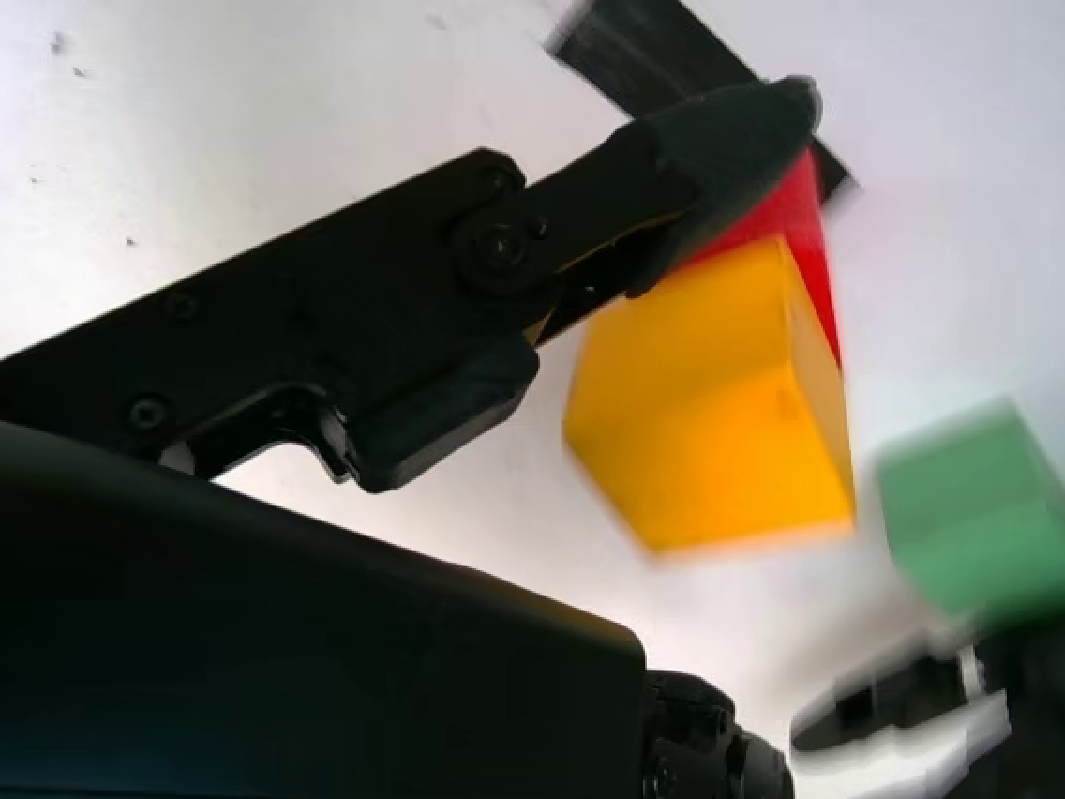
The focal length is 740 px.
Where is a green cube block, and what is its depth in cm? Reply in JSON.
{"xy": [985, 535], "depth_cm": 23.2}
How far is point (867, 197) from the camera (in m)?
0.21
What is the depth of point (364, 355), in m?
0.08
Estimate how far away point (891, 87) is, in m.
0.18
